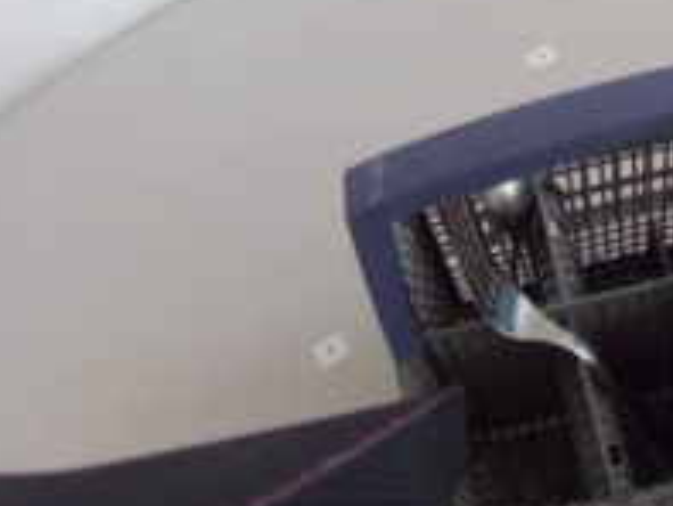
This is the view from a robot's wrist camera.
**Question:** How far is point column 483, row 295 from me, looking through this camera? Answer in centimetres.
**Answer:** 25.1 cm

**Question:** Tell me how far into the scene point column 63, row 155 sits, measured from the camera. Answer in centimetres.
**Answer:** 58.9 cm

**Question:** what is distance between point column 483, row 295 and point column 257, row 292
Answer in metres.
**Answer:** 0.228 m

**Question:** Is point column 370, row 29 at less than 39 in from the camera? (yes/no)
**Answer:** yes

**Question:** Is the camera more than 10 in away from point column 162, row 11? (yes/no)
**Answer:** yes

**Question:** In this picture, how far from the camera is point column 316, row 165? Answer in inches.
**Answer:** 19.5 in

